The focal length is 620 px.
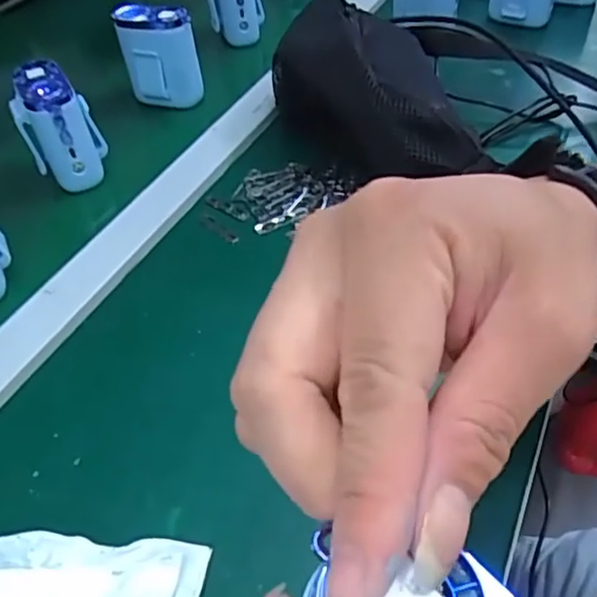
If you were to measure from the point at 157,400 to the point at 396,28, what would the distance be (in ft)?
1.341

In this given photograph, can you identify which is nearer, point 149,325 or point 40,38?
point 149,325

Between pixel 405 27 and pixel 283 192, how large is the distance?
0.222 metres

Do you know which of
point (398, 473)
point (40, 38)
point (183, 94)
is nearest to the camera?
point (398, 473)

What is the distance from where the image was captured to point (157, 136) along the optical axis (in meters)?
0.621

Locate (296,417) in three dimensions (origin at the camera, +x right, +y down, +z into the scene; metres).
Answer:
(0.000, 0.025, 0.132)

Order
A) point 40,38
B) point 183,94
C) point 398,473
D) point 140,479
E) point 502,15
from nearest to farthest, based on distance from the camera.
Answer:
point 398,473 → point 140,479 → point 183,94 → point 502,15 → point 40,38

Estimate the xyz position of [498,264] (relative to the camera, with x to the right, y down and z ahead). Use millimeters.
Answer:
(46, -8, 141)

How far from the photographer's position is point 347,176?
515mm

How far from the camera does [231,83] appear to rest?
0.728 metres

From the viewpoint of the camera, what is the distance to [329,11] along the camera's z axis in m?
0.551

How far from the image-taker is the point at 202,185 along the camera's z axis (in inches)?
20.48

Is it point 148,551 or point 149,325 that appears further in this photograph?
point 149,325

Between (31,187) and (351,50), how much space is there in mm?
281

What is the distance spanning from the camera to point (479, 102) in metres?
0.565

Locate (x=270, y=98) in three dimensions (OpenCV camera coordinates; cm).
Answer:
(-2.5, -18.5, 58.7)

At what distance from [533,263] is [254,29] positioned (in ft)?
2.101

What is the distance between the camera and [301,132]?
51.2 centimetres

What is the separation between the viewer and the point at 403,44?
0.565m

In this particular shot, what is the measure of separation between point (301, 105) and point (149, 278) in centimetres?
17.7

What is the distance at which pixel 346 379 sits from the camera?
5.08 inches

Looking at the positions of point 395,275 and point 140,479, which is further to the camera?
point 140,479
